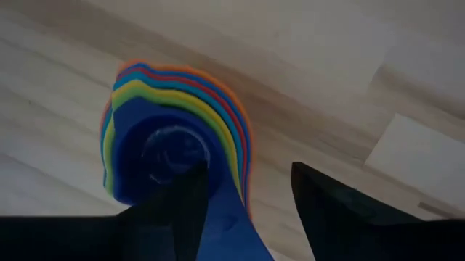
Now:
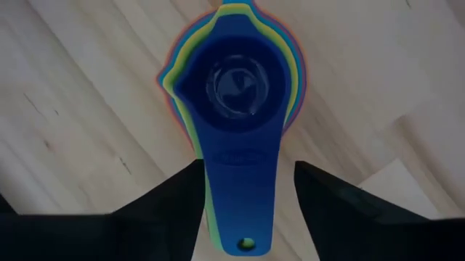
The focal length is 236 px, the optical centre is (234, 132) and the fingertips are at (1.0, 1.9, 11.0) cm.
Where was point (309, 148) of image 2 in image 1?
[297, 149]
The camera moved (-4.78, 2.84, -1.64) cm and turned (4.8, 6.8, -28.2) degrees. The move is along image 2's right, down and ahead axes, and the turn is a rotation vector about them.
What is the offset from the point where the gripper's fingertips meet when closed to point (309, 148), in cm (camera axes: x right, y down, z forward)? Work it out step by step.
Same point in image 1: (297, 149)
Lens distortion: small
Corrected for the turn = (297, 149) rotated by (-4.8, -6.8, 28.2) degrees = (250, 189)
Disparity in x = 250 - 309 = -59 px
Pixels from centre = 250 - 234 = 16 px
Depth = (focal length × move right - pixels from centre × move ahead) / disparity = (236 × (-4.78) - 16 × (-1.64)) / (-59) = (-1128.08 - (-26.24)) / (-59) = -1101.84 / (-59) = 18.7 cm
Right of the camera = (x - centre x) × depth / focal length = (309 - 234) × 18.7 / 236 = 5.9 cm
Down from the camera = (y - centre y) × depth / focal length = (148 - 132) × 18.7 / 236 = 1.3 cm
From the fingertips = (right, down, depth) - fingertips = (5.9, 1.3, 18.7) - (1.0, 1.9, 11.0) = (4.9, -0.6, 7.7) cm
If I closed now, would that point be between the fingertips? no
